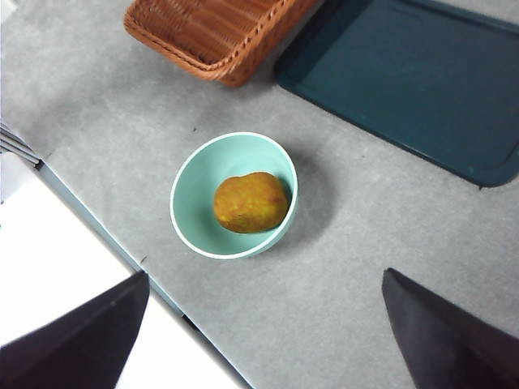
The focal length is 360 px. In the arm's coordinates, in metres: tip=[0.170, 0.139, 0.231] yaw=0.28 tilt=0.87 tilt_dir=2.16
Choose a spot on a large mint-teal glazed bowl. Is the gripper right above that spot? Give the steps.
Large mint-teal glazed bowl: at (192, 212)
Going straight down, the gripper lands at: (348, 333)
Gap right in the image ≈ -0.134 m
Gap up in the image ≈ 0.107 m
Image right, in the arm's axes = (cos(yaw), sin(yaw)) = (cos(0.28), sin(0.28)) = (0.961, 0.276)
Image up, in the arm's axes = (-sin(yaw), cos(yaw)) = (-0.276, 0.961)
Move = gap right × image right + gap up × image up = -0.134 × (0.961, 0.276) + 0.107 × (-0.276, 0.961) = (-0.158, 0.066) m
Target = tip + move = (0.170, 0.139) + (-0.158, 0.066) = (0.012, 0.205) m
Length of the move = √((-0.158)² + 0.066²) = 0.171 m
Lined up (within 0.02 m)? 0.171 ≥ 0.02, so no
